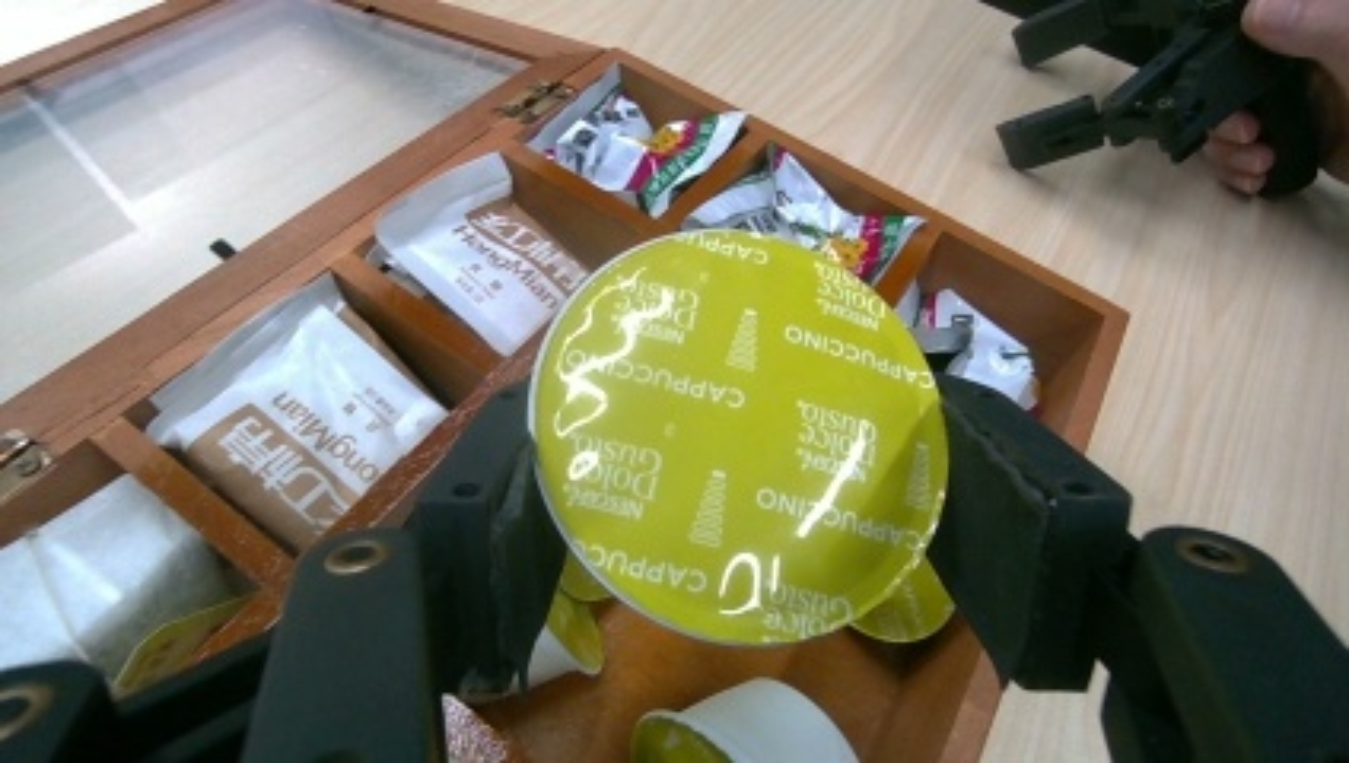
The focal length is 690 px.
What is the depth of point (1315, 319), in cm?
29.0
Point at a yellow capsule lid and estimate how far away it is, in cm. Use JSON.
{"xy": [736, 427], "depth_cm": 8.9}
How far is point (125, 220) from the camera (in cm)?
23.6
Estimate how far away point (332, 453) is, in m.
0.17
